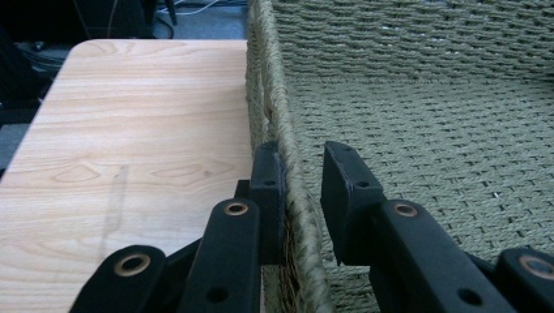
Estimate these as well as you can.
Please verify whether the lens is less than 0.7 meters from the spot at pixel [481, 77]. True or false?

True

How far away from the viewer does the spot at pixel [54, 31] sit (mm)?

1162 millimeters

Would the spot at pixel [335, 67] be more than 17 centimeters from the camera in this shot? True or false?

True

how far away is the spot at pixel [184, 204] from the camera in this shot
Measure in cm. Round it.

20 centimeters

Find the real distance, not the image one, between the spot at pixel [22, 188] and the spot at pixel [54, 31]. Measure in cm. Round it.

133 centimeters

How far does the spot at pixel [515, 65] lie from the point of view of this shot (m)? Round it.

0.30 meters

